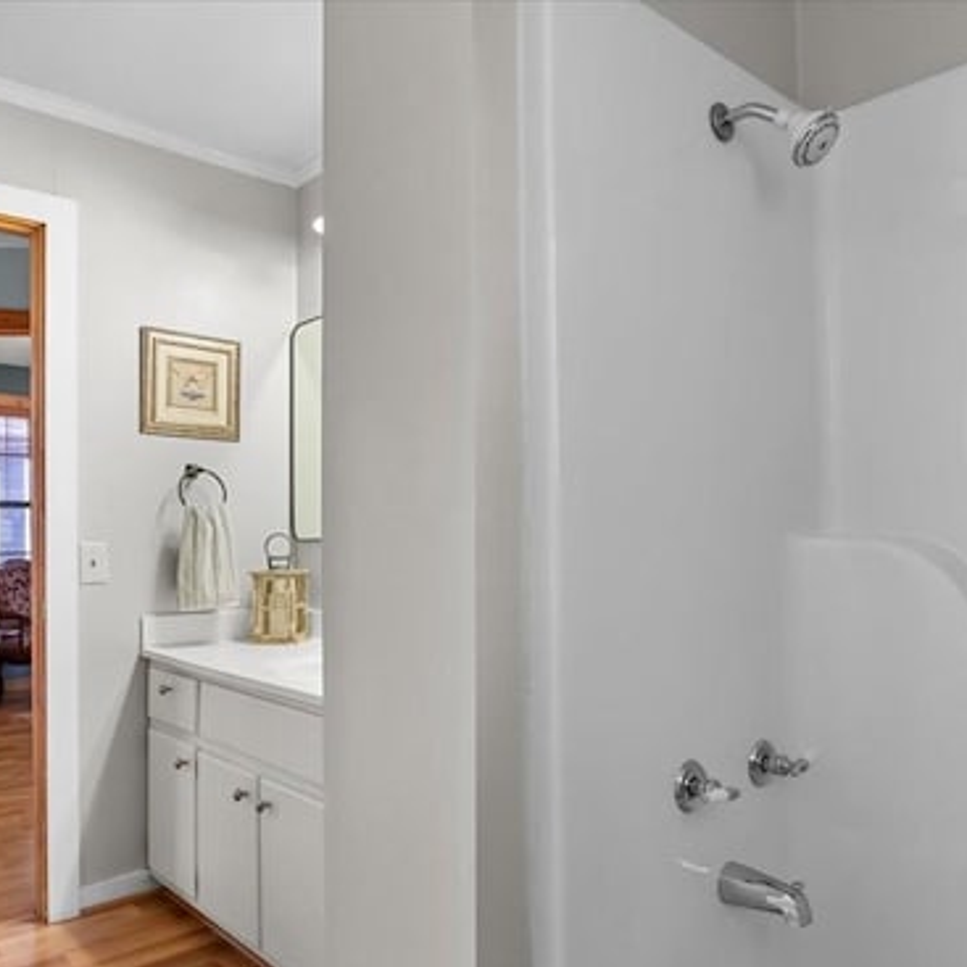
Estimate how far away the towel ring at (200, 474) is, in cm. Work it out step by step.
Edge pixels: (178, 480), (228, 489)
Actual size ≈ 16.7 cm
Size in pixels = sqrt((228 - 178)^2 + (489 - 480)^2) = 51 px
Focal length ≈ 880 px
Distance from the camera = focal length * actual size / size in pixels = 880 * 16.7 / 51 = 288.2 cm
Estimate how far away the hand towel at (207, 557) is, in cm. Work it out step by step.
Edge pixels: (202, 503), (208, 611)
Actual size ≈ 34.3 cm
Size in pixels = sqrt((208 - 202)^2 + (611 - 503)^2) = 108 px
Distance from the camera = focal length * actual size / size in pixels = 880 * 34.3 / 108 = 279.5 cm
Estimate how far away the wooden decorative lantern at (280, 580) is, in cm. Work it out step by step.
Edge pixels: (281, 531), (278, 643)
Actual size ≈ 36.7 cm
Size in pixels = sqrt((281 - 278)^2 + (643 - 531)^2) = 112 px
Distance from the camera = focal length * actual size / size in pixels = 880 * 36.7 / 112 = 288.4 cm
